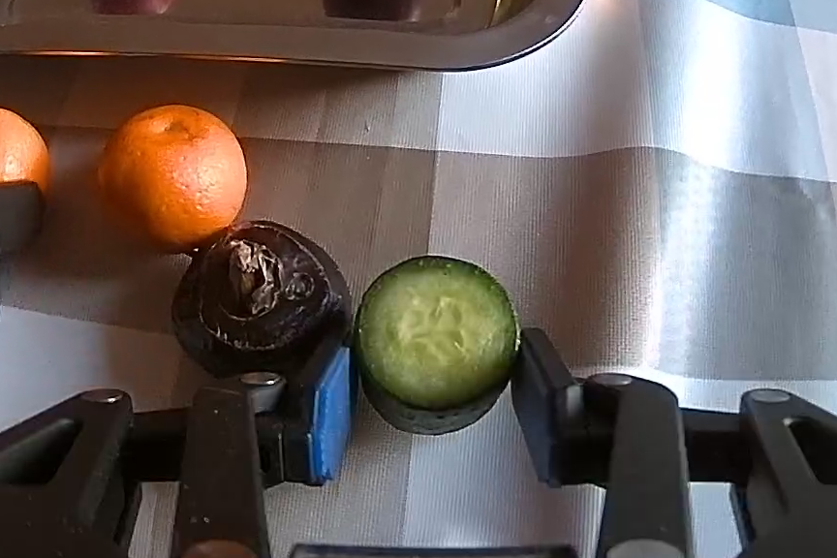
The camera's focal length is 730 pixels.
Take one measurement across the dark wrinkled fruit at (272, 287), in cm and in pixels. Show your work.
Physical size ≈ 4.1 cm
Edges: (190, 356), (320, 249)
Size in the image = √((320 − 190)² + (356 − 249)²) = 168 px
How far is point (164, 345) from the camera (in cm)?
18.0
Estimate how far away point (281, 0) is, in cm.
23.8
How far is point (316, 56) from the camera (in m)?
0.185
